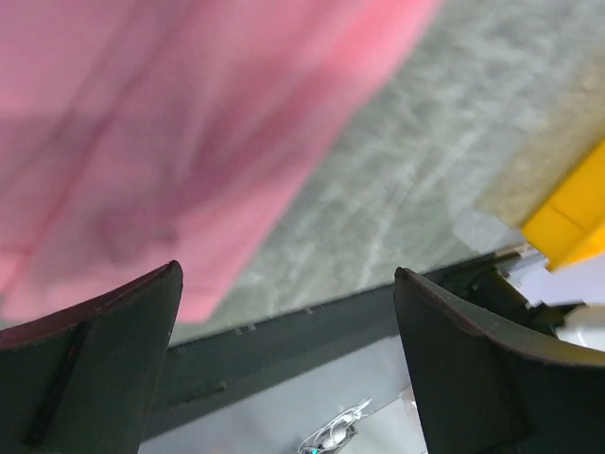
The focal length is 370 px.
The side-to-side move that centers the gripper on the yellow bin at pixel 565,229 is 12.2in to the right.
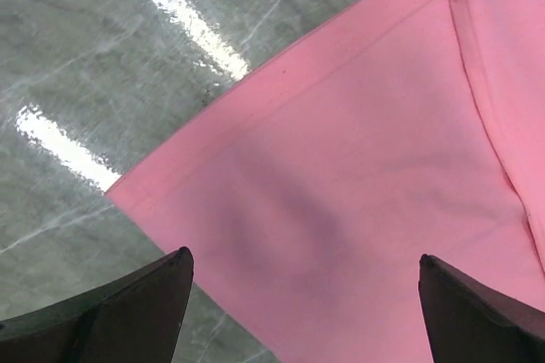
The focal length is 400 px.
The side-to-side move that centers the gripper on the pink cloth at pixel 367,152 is 1.3in to the right.
